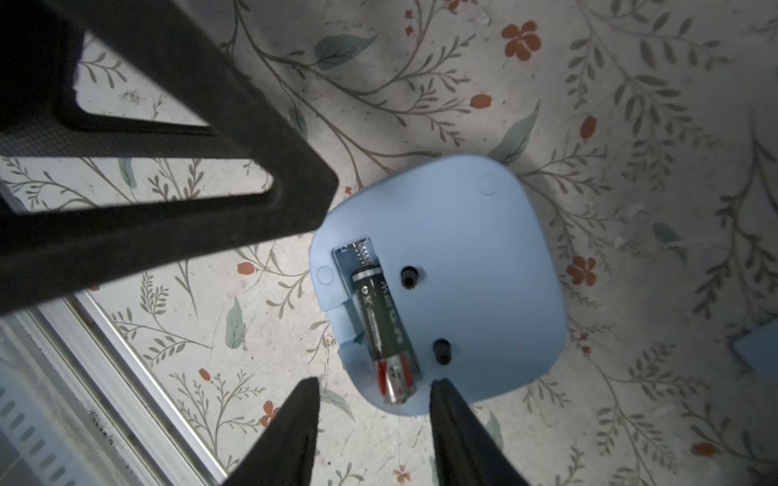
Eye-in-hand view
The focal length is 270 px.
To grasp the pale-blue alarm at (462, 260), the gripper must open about 0.086 meters.
